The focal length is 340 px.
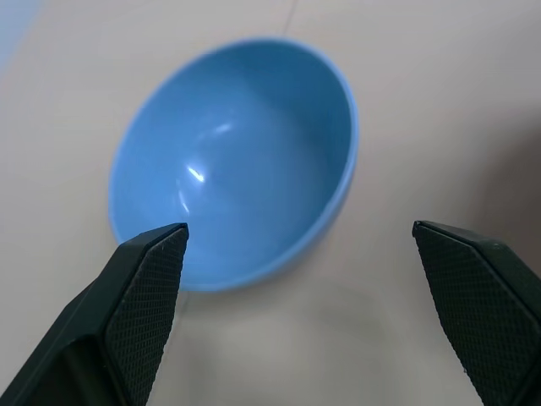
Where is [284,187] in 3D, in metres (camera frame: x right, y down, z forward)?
(0.008, -0.011, 0.203)

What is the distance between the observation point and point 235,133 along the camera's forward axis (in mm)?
222

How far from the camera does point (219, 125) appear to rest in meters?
0.22

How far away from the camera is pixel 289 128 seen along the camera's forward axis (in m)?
0.21

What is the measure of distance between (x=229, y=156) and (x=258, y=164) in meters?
0.02

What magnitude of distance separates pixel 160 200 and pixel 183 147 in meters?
0.04

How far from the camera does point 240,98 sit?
216mm

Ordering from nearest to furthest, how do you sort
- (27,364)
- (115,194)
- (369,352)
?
(27,364) → (369,352) → (115,194)

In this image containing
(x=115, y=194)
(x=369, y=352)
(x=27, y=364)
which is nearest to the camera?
(x=27, y=364)

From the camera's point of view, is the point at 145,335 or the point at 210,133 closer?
the point at 145,335

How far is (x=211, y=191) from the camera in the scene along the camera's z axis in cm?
21.7

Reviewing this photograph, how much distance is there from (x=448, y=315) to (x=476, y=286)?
1.5 cm

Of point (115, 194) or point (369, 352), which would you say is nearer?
point (369, 352)

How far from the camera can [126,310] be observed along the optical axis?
6.3 cm

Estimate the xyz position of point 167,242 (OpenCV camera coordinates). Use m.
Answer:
(-0.026, 0.010, 0.085)

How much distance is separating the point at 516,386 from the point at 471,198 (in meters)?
0.11

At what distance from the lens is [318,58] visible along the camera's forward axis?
0.16 m

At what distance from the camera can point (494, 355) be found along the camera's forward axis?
6.7 centimetres

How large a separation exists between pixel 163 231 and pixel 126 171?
12.5cm

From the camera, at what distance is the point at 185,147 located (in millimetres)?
220

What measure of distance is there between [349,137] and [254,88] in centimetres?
8.9

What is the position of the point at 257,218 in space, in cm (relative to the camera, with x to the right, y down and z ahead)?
(-0.8, 0.8, 20.1)

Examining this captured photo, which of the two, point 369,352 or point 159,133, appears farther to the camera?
point 159,133
